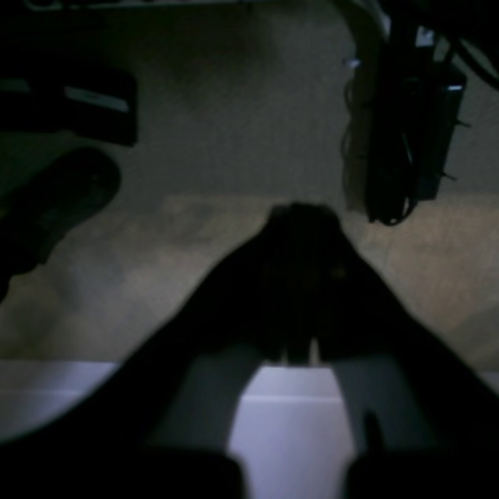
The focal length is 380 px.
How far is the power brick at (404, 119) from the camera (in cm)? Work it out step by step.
Actual size ≈ 13.7 cm
Edges: (371, 118), (463, 123)
Apparent size = √((463 − 371)² + (123 − 118)²) = 92 px
Depth = focal length × actual size ÷ apparent size = 380 × 13.7 ÷ 92 = 56.6 cm
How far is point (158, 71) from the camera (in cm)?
59.9
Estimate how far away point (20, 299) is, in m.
0.963
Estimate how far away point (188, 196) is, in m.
0.752
